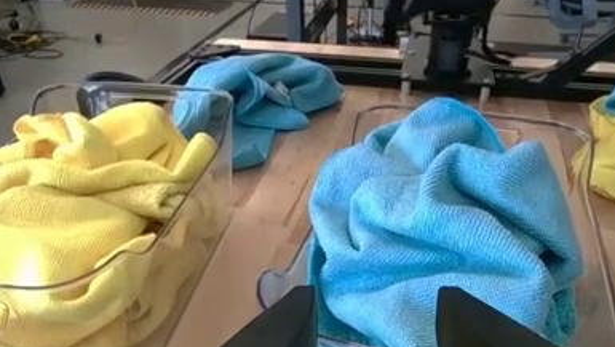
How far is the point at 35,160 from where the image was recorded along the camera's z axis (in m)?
0.345

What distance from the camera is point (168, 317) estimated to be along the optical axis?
36.2 centimetres

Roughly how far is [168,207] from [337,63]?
502mm

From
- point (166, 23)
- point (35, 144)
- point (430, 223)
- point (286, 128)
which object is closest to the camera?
point (430, 223)

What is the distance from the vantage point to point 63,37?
13.467ft

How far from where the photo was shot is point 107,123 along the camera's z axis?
41.8cm

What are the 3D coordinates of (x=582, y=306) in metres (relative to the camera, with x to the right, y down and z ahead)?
(0.201, 0.096, 0.358)

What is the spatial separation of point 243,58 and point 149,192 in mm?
317

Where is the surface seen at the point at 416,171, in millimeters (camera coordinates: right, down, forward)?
(65, -1, 310)

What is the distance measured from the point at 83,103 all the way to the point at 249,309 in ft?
0.837

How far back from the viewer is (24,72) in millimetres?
3477

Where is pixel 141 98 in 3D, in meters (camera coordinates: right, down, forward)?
(-0.144, -0.064, 0.467)

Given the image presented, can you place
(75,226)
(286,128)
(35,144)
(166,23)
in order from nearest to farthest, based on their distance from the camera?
(75,226) → (35,144) → (286,128) → (166,23)

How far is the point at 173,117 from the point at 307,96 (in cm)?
23.0

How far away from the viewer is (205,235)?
0.410 meters

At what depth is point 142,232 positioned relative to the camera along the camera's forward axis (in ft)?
1.130

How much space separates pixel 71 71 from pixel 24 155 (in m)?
3.428

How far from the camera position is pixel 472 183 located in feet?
0.846

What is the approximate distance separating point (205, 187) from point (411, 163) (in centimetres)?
16.6

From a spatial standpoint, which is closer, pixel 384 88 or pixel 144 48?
pixel 384 88

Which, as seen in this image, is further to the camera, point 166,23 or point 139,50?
point 166,23

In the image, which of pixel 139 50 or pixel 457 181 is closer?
pixel 457 181

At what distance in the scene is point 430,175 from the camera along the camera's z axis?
26.2 centimetres
